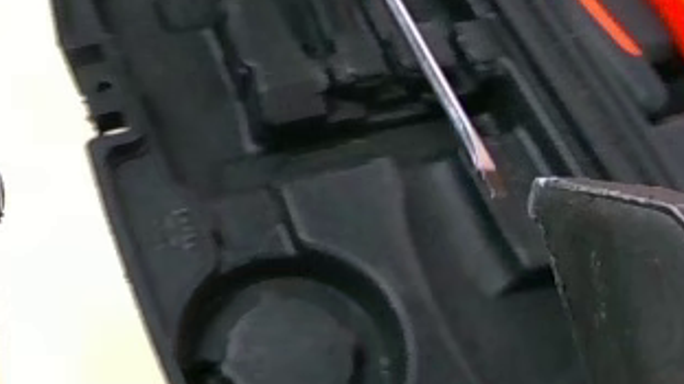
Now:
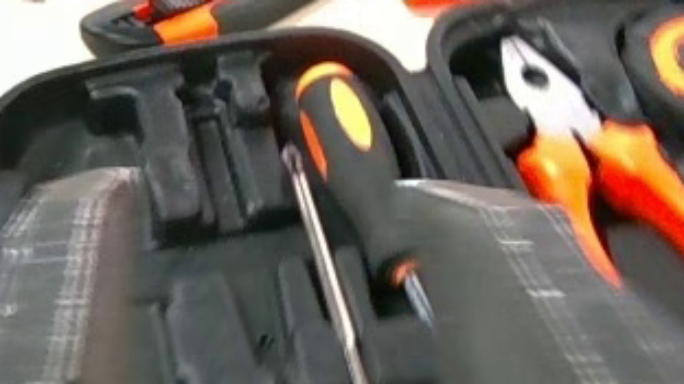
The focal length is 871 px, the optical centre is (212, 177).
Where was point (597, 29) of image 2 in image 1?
out of view
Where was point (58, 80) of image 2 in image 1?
out of view
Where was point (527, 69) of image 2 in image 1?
out of view
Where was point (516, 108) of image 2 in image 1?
out of view
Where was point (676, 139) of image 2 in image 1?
out of view
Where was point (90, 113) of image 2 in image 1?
out of view
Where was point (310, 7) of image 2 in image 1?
out of view
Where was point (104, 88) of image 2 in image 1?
out of view
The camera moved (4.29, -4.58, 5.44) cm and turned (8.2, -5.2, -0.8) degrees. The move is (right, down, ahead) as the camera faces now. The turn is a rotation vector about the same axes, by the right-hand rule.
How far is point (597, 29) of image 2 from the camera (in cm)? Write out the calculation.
In image 1: out of view, so can't triangulate
Depth ≈ 29.8 cm
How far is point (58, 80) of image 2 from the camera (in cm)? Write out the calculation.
In image 1: out of view, so can't triangulate
Depth ≈ 29.1 cm
